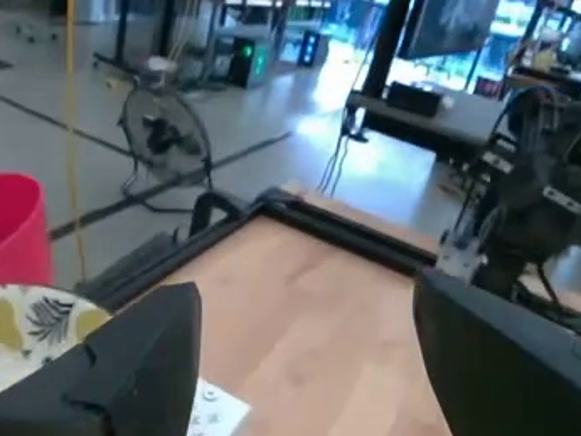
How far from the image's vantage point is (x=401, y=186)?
3690mm

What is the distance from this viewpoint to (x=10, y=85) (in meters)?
3.836

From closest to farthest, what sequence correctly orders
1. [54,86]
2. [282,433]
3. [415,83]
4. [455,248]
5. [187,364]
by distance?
1. [187,364]
2. [282,433]
3. [455,248]
4. [415,83]
5. [54,86]

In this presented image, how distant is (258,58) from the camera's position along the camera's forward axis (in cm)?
494.5

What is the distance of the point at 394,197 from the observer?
11.362 ft

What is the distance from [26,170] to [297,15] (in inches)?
128.75

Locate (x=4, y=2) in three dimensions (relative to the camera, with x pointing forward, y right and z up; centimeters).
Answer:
(537.7, -299.0, 225.1)

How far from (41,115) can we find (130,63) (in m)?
1.522

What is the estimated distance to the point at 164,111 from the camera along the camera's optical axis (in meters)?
2.885

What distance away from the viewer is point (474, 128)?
4.005 ft

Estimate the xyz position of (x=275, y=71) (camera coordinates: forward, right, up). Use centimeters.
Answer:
(543.9, -15.8, 147.7)

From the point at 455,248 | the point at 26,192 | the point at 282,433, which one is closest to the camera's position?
the point at 26,192

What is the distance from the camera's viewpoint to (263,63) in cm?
497.7

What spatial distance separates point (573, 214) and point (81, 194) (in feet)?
8.115

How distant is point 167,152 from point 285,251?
2.331 metres

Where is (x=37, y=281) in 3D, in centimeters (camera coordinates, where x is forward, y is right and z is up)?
(26.9, -12.8, -3.3)

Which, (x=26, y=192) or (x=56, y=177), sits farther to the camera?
(x=56, y=177)

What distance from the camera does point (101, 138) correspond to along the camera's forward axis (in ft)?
10.958

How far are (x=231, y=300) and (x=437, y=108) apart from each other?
785 millimetres

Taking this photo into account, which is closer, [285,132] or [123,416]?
[123,416]

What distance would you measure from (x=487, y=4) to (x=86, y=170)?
2189mm

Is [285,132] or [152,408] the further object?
[285,132]

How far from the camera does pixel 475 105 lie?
1.465 meters
